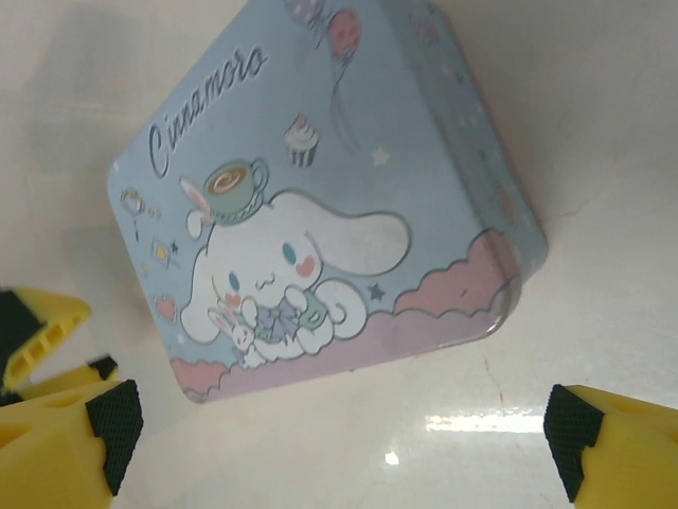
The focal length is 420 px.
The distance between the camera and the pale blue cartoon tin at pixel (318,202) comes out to 0.14 meters.
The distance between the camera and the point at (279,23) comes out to 0.13 meters.
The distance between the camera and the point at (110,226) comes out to 0.37 meters.
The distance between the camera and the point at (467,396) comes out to 0.20 meters.
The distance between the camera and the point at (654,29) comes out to 0.14 meters.
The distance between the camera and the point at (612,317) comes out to 0.16 meters.
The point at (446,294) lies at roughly 0.12 meters from the camera.
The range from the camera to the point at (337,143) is 0.13 meters.
